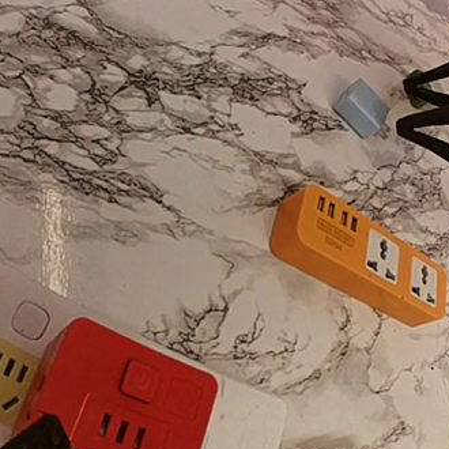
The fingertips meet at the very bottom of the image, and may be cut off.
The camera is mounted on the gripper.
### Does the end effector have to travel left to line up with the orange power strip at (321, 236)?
no

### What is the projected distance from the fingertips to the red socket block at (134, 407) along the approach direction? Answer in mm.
37mm

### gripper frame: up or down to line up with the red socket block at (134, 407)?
down

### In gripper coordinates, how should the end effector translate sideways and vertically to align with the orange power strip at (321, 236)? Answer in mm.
40mm right; 58mm down

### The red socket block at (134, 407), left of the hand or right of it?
left

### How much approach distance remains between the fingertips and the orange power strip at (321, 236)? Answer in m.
0.204m

